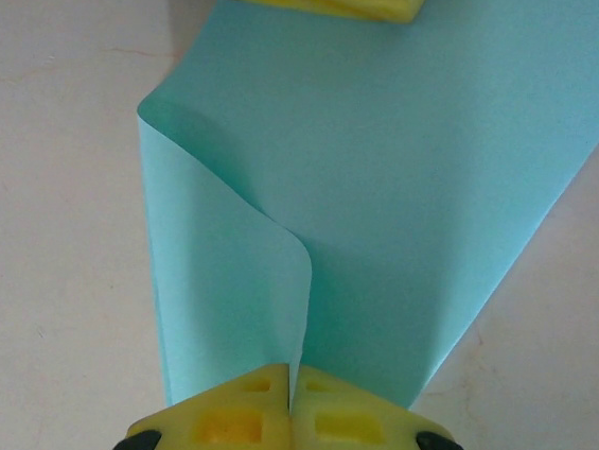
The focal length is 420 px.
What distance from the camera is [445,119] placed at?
0.092 meters

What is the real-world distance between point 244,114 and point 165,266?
0.148 ft

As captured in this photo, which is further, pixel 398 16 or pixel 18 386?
pixel 18 386

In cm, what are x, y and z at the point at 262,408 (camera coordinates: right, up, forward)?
(-0.6, -3.1, 7.0)

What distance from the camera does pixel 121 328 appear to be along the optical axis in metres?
0.113

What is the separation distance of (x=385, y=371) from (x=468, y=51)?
0.236ft

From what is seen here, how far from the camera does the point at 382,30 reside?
0.324 feet

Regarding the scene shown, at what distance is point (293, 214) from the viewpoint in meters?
0.100

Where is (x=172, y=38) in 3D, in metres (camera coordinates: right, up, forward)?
(-0.037, 0.054, 0.120)

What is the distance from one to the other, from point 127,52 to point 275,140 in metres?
0.059

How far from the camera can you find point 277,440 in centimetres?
6.1

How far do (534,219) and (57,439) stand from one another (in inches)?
5.35

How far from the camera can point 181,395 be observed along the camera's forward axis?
10.3 cm

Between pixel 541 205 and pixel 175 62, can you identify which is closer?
pixel 541 205

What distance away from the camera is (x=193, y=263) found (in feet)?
0.348

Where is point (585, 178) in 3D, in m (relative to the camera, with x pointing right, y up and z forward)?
(0.057, 0.009, 0.084)

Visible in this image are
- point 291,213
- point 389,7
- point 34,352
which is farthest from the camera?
point 34,352

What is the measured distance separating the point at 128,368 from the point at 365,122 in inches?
3.50

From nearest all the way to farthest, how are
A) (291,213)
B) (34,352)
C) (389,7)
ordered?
(389,7)
(291,213)
(34,352)

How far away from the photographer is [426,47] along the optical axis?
0.095 m

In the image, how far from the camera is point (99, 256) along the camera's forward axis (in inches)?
4.64

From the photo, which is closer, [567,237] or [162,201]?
[567,237]

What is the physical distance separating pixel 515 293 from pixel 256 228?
5.8 centimetres
